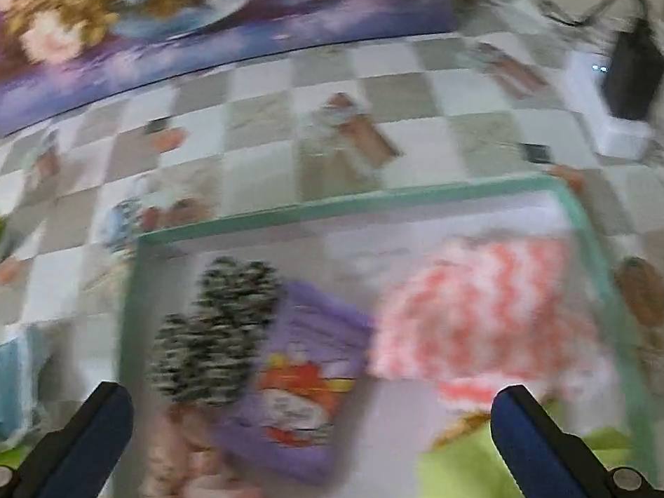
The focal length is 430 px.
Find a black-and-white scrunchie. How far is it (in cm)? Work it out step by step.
Location: (217, 334)
Edge pixels: (173, 313), (259, 349)
Span in the image = √((259 - 173)² + (349 - 313)²) = 93 px
True span ≈ 5.3 cm
Depth = focal length × true span / span in the image = 430 × 5.3 / 93 = 24.5 cm
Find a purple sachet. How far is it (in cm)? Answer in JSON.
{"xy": [301, 404], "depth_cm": 21.1}
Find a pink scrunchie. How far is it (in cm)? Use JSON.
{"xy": [195, 495], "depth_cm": 18.4}
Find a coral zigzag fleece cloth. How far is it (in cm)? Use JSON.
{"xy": [476, 320], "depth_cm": 17.5}
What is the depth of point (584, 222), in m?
0.233
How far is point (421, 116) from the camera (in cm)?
33.9
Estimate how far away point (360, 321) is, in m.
0.238
